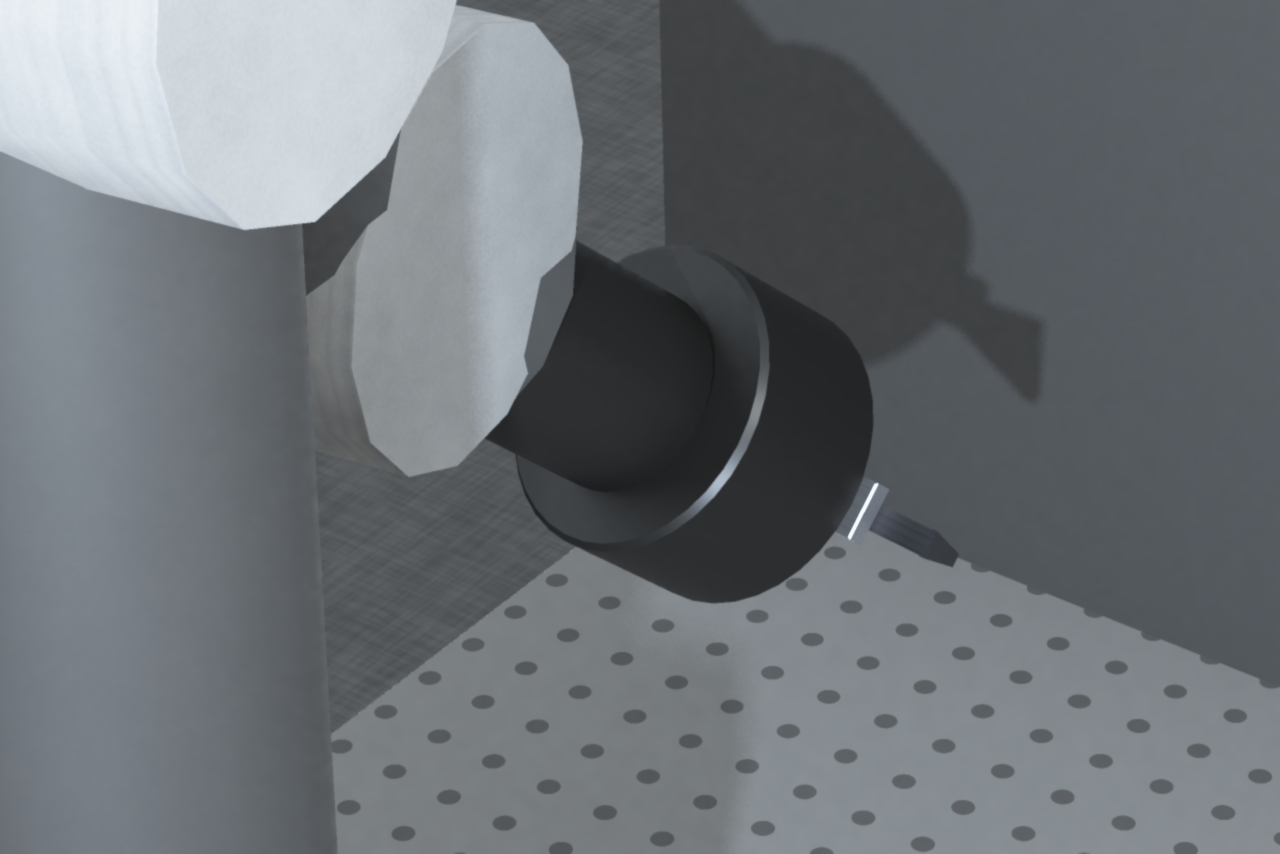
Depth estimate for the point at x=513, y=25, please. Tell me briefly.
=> Approximately 101.1 centimeters.
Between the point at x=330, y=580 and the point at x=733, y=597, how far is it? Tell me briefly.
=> Roughly 150.8 centimeters in a straight line.
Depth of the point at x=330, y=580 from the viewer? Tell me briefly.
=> Roughly 265.5 centimeters.
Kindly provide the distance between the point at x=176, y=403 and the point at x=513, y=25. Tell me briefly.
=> Roughly 24.5 centimeters.
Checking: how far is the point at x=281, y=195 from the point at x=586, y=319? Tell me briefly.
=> I'd say 33.9 centimeters.
